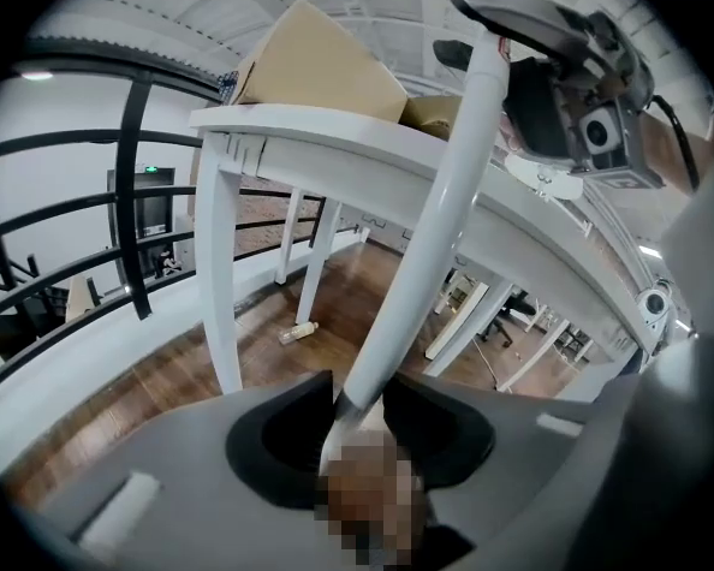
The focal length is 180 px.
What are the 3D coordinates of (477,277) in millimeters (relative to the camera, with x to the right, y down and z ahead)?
(362, -24, 486)

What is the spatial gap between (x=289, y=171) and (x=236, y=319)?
35.25 inches

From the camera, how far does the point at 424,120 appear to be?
26.3 cm

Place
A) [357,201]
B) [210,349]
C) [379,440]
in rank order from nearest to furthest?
[357,201] < [210,349] < [379,440]

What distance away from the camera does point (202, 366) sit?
1.797 feet

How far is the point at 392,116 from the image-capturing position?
21.7 centimetres

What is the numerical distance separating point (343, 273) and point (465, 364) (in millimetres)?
1292

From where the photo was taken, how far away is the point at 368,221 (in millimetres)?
520

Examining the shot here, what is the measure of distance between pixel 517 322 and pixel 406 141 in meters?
3.620

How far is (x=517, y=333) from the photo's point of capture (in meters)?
2.079

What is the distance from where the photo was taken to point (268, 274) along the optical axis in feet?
3.696

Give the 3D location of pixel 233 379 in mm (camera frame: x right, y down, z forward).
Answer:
(-361, 278, 437)

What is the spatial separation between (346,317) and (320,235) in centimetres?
61.3

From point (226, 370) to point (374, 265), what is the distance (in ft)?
6.570

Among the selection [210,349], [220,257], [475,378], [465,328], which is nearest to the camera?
[220,257]

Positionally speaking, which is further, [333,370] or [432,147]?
[333,370]

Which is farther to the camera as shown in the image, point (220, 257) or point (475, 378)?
point (475, 378)

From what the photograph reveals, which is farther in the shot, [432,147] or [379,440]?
[379,440]

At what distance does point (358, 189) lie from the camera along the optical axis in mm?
159

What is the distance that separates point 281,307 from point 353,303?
527mm

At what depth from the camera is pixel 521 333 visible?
2.134 meters

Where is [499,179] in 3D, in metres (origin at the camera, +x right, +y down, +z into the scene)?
(0.105, -0.078, 0.102)

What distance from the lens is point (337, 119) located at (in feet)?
0.377
